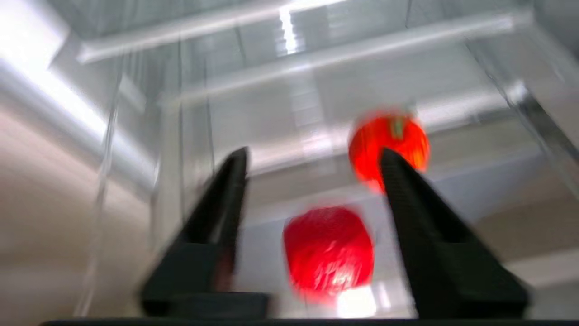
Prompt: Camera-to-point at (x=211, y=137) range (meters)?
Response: 0.390

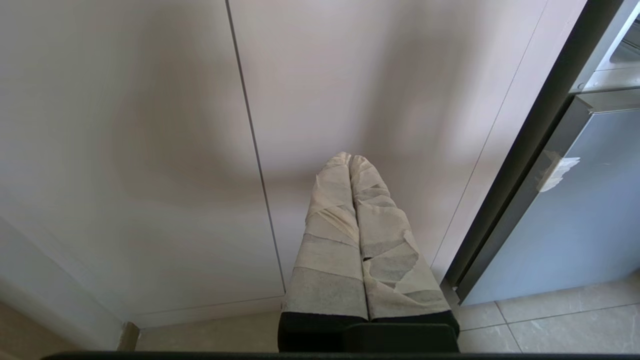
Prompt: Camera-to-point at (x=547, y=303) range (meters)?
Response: 1.136

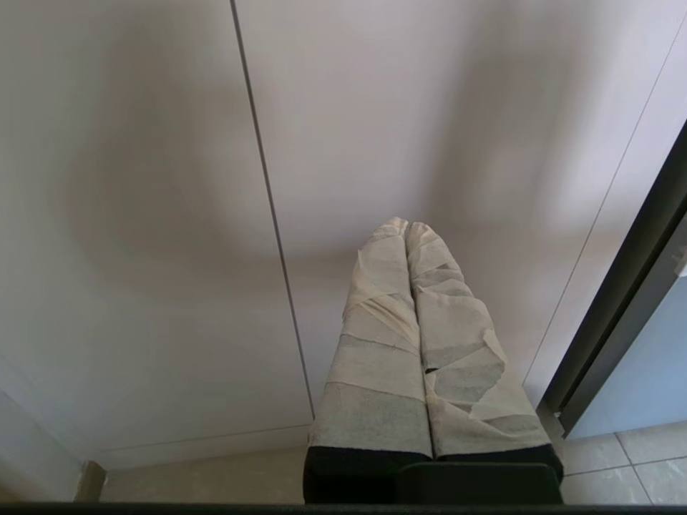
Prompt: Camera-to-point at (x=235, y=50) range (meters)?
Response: 0.452

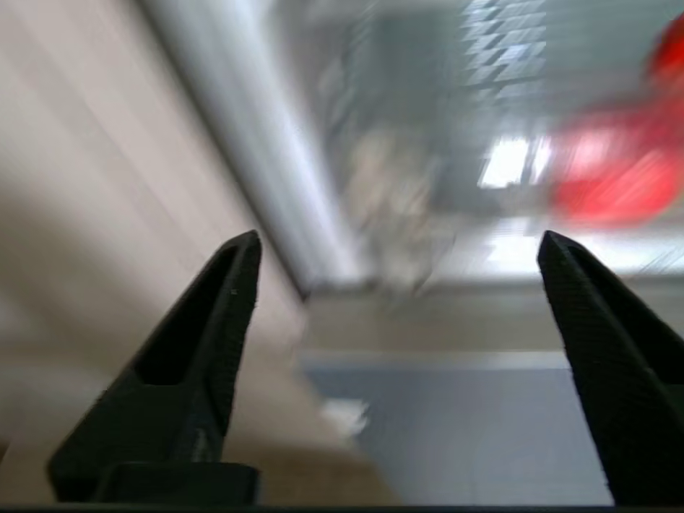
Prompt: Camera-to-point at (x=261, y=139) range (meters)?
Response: 0.279

